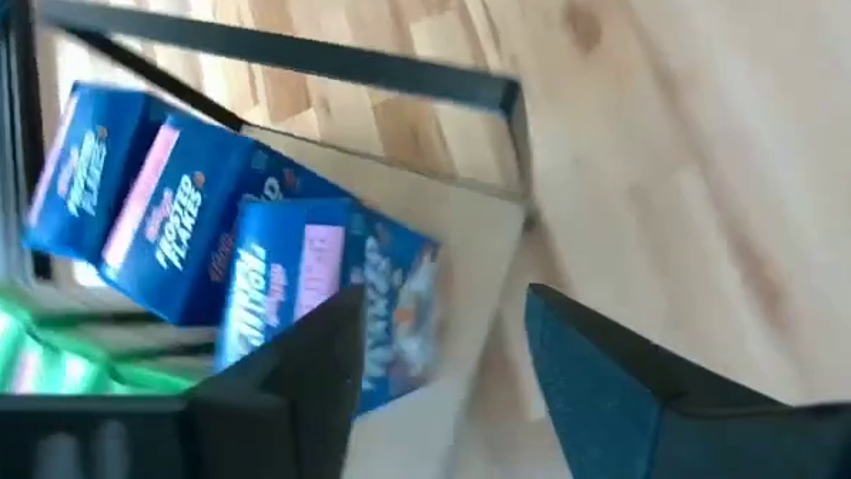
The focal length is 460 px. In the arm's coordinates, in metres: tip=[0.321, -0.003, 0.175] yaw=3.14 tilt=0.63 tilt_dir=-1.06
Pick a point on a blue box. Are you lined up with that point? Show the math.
Blue box: at (210, 170)
Spot straight below the gripper: (533, 313)
Offset right in the image ~ -0.086 m
Offset up in the image ~ 0.047 m
Image right, in the arm's axes = (cos(yaw), sin(yaw)) = (cos(3.14), sin(3.14)) = (-1.000, 0.002)
Image up, in the arm's axes = (-sin(yaw), cos(yaw)) = (-0.002, -1.000)
Move = offset right * image right + offset up * image up = -0.086 * (-1.000, 0.002) + 0.047 * (-0.002, -1.000) = (0.086, -0.047) m
Target = tip + move = (0.321, -0.003) + (0.086, -0.047) = (0.407, -0.050) m
Distance to move = sqrt(0.086**2 + (-0.047)**2) = 0.098 m
Lined up (within 0.02 m)? 0.098 >= 0.02, so no
